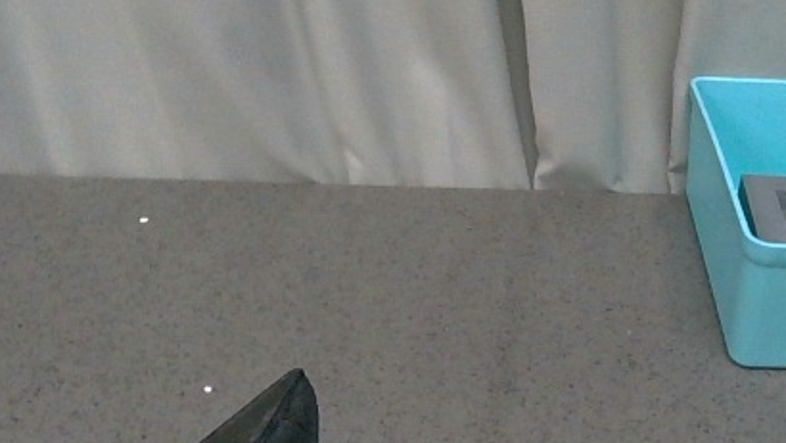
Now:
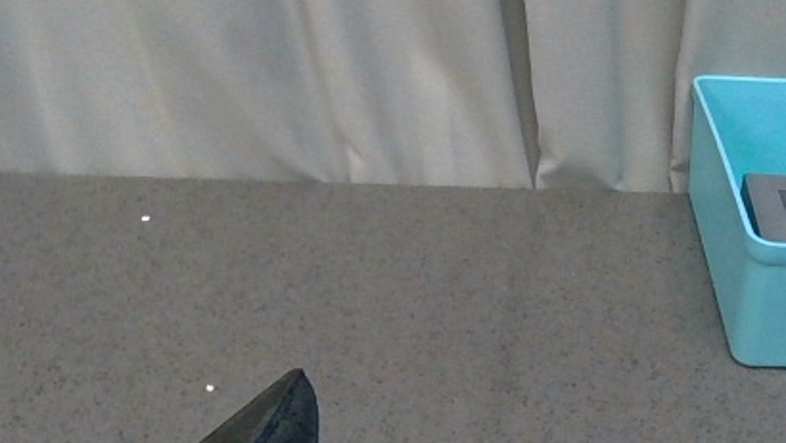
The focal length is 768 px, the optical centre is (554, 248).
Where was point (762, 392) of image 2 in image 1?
[759, 392]
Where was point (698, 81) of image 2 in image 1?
[696, 82]
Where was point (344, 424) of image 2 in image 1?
[342, 425]
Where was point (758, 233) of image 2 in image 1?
[755, 234]
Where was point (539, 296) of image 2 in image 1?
[537, 297]
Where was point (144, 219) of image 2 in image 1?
[142, 221]
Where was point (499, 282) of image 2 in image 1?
[497, 284]
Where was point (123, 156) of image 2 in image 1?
[121, 157]
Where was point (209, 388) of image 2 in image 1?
[207, 389]
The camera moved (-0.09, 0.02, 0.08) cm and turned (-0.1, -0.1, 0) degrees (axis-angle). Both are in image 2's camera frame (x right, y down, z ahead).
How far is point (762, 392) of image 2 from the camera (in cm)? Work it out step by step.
In image 1: (759, 392)
Lens distortion: small
Corrected for the turn = (759, 392) rotated by (0.1, 0.1, 0) degrees = (760, 391)
Disparity in x = 760 - 762 = -2 px, too small to triangulate
Estimated depth ~ 47.4 cm
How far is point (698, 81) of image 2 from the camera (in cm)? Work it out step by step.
In image 1: (696, 82)
Lens distortion: small
Corrected for the turn = (696, 82) rotated by (0.1, 0.1, 0) degrees = (697, 81)
Disparity in x = 697 - 698 = -1 px, too small to triangulate
Estimated depth ~ 61.2 cm
